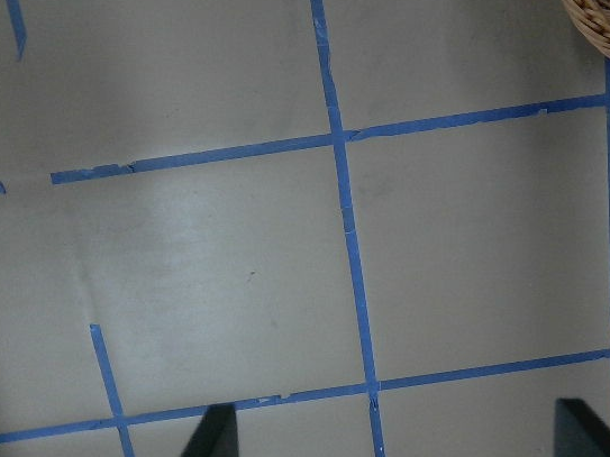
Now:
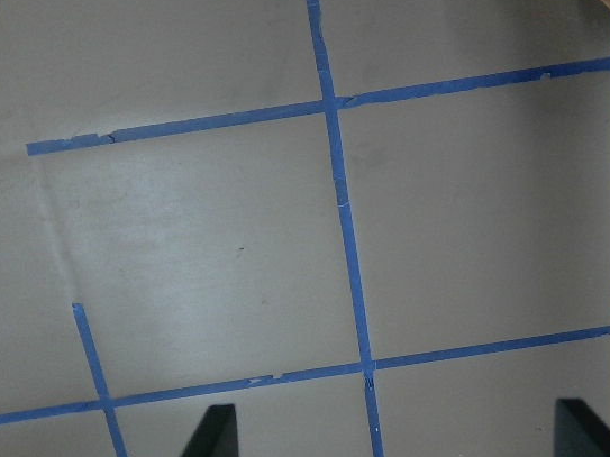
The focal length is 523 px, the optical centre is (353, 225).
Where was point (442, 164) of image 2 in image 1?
[444, 194]
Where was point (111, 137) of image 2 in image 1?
[131, 167]
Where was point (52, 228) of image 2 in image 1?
[72, 253]
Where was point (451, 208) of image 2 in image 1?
[452, 235]
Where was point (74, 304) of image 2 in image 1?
[92, 325]
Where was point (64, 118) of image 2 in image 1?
[87, 149]
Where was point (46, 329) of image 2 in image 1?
[64, 349]
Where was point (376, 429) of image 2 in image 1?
[381, 449]
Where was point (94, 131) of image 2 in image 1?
[115, 162]
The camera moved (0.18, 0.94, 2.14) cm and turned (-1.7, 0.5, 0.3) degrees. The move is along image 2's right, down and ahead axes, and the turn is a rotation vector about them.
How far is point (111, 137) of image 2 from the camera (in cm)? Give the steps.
Match in image 1: (131, 167)
Lens distortion: small
Corrected for the turn = (131, 167) rotated by (1.7, -0.5, -0.3) degrees = (124, 152)
Parallax in y = 152 - 137 = 15 px
Pixels from centre = 152 - 225 = -73 px
Depth = (focal length * move down - pixels from centre * move ahead) / parallax = (523 * 0.94 - (-73) * 2.14) / 15 = (491.62 - (-156.22)) / 15 = 647.84 / 15 = 43.2 cm
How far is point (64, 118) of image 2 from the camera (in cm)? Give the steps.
Match in image 1: (87, 149)
Lens distortion: small
Corrected for the turn = (87, 149) rotated by (1.7, -0.5, -0.3) degrees = (80, 134)
Parallax in x = 80 - 64 = 16 px
Pixels from centre = 80 - 353 = -273 px
Depth = (focal length * move right - pixels from centre * move ahead) / parallax = (523 * 0.18 - (-273) * 2.14) / 16 = (94.14 - (-584.22)) / 16 = 678.36 / 16 = 42.4 cm
